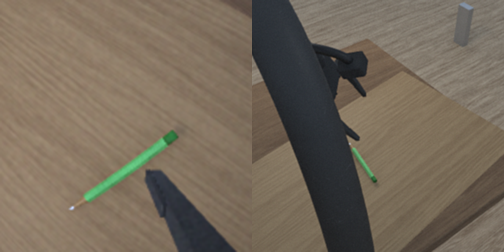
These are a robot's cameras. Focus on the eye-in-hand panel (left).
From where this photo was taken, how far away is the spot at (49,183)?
Around 288 mm
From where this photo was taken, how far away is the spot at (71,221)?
Around 279 mm
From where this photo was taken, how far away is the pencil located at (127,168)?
Around 268 mm
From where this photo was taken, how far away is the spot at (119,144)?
Around 281 mm
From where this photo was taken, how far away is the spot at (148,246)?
Around 264 mm
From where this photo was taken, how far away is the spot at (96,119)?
Around 288 mm
